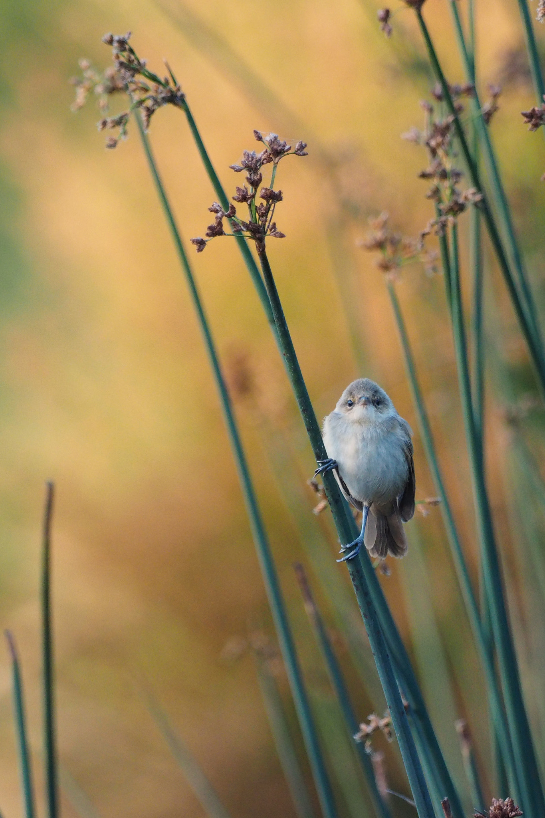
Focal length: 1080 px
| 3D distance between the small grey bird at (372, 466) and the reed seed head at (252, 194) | 23 centimeters. |
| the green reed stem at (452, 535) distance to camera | 63 centimeters. |
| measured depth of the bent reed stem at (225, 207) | 53 centimeters. |
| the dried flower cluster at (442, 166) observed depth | 58 centimeters. |
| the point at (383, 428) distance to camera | 67 centimeters. |
